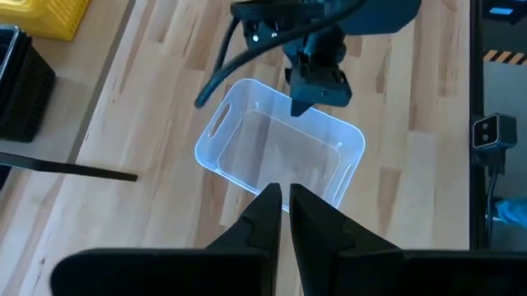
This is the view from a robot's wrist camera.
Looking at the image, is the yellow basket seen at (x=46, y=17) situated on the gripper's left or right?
left

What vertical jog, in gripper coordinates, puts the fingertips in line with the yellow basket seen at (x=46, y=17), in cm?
9.3 centimetres up

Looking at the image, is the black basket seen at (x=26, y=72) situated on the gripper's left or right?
left

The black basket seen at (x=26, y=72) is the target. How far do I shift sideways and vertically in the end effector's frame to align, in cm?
25.2 centimetres left, 3.8 centimetres up

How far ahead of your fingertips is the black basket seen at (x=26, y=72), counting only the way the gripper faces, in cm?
18.0 centimetres

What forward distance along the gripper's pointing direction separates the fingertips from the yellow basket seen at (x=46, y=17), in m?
0.219 metres

